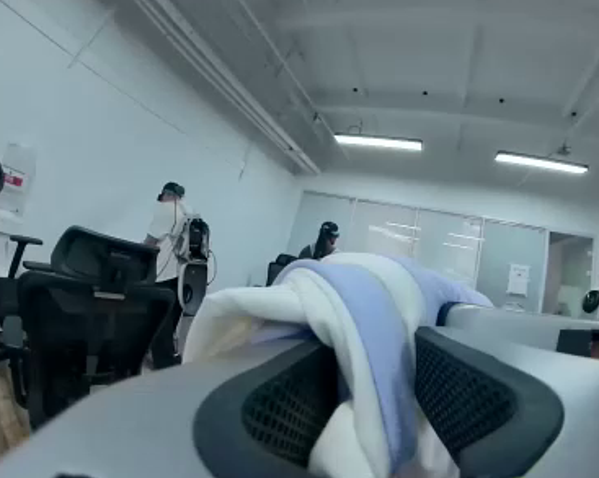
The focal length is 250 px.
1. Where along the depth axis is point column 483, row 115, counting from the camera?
7.5 feet
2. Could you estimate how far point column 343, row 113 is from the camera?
11.8 feet
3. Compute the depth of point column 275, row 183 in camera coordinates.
13.8 feet
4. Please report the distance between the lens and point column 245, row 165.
11.7 feet
